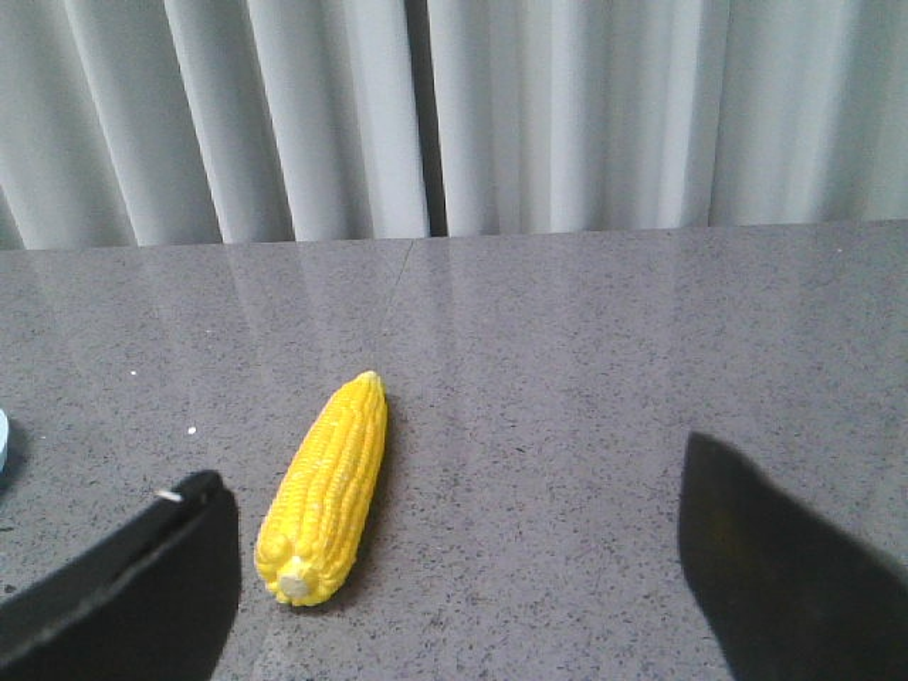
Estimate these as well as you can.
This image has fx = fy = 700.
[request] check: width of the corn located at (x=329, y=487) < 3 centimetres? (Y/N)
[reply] N.
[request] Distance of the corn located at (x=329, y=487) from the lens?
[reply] The distance from the camera to the corn located at (x=329, y=487) is 0.365 metres.
